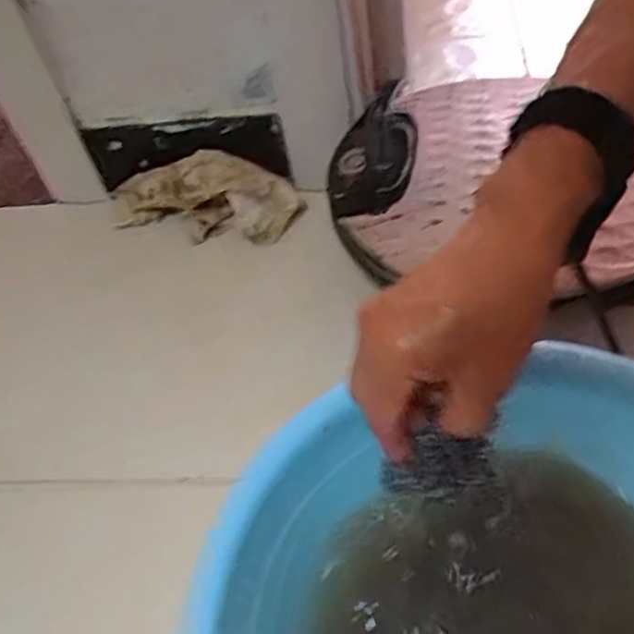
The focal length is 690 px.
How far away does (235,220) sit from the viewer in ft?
2.226

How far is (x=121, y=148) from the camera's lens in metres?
0.688

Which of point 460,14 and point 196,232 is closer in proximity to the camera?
point 196,232

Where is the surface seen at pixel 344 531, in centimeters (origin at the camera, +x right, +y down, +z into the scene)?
(1.7, 13.6, 43.3)

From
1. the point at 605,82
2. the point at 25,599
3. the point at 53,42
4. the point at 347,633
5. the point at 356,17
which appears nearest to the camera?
the point at 605,82

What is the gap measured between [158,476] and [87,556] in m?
0.077

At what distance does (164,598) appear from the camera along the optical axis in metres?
0.503

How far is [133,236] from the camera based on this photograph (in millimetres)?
710

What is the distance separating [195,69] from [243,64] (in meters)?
0.042

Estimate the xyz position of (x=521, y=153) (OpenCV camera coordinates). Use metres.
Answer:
(0.092, -0.073, 0.307)

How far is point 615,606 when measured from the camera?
398mm

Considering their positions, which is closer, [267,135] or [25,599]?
[25,599]

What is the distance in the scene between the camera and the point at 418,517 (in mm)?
435

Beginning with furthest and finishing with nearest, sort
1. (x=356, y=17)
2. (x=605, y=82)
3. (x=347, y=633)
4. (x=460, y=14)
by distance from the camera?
(x=460, y=14) → (x=356, y=17) → (x=347, y=633) → (x=605, y=82)

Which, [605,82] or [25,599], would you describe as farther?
[25,599]

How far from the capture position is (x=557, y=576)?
41.5 cm

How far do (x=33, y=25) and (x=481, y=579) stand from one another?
575mm

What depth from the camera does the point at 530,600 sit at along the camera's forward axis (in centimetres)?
41.3

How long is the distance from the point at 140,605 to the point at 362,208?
345 millimetres

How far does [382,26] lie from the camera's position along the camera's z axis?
72.6cm

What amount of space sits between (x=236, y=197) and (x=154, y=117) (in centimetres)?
10.6

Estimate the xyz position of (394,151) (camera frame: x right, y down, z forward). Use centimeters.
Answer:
(6.5, -13.9, 57.8)

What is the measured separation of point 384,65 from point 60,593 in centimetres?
59.5
